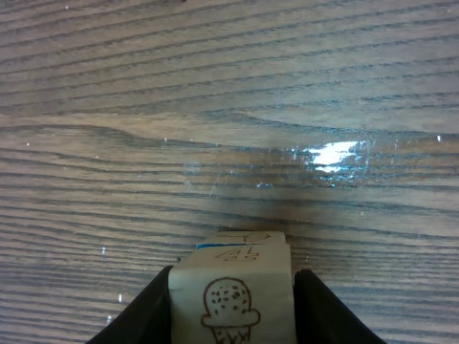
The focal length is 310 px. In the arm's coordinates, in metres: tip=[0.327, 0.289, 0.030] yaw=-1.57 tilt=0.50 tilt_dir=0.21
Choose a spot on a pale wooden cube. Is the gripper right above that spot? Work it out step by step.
Pale wooden cube: at (231, 295)
Where the gripper would land: (245, 284)
Offset right in the picture ≈ -0.002 m
Offset up in the picture ≈ 0.003 m
Picture right, in the arm's axes = (cos(yaw), sin(yaw)) = (cos(-1.57), sin(-1.57)) = (0.001, -1.000)
Picture up, in the arm's axes = (-sin(yaw), cos(yaw)) = (1.000, 0.001)
Move = offset right · picture right + offset up · picture up = -0.002 · (0.001, -1.000) + 0.003 · (1.000, 0.001) = (0.003, 0.002) m
Target = tip + move = (0.327, 0.289) + (0.003, 0.002) = (0.330, 0.291) m
Length of the move = √(0.003² + 0.002²) = 0.004 m
Lined up (within 0.02 m)? 0.004 < 0.02, so yes
